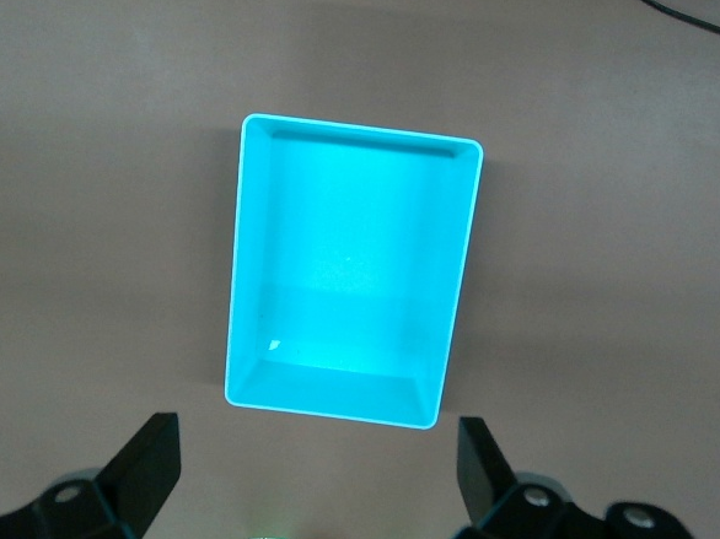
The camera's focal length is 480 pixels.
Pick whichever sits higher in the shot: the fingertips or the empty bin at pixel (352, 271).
the empty bin at pixel (352, 271)
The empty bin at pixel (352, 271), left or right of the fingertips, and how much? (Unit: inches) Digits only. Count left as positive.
-0.5
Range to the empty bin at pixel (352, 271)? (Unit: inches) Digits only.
23.4
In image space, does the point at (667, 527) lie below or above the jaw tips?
below
